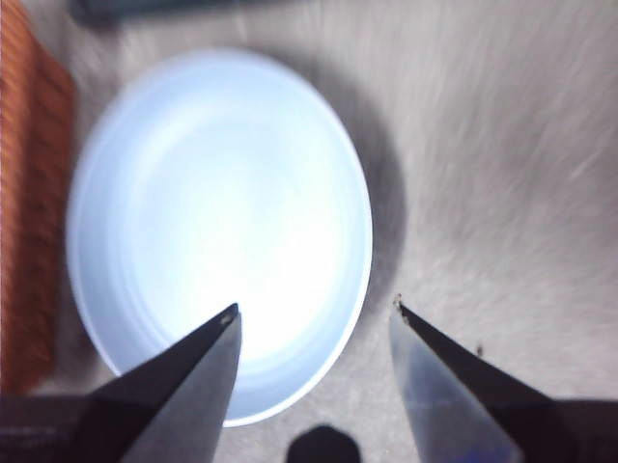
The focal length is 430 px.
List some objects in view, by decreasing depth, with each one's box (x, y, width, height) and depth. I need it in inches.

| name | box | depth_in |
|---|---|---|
| brown woven basket | [0, 0, 73, 394] | 10.8 |
| white bowl | [68, 50, 304, 376] | 10.3 |

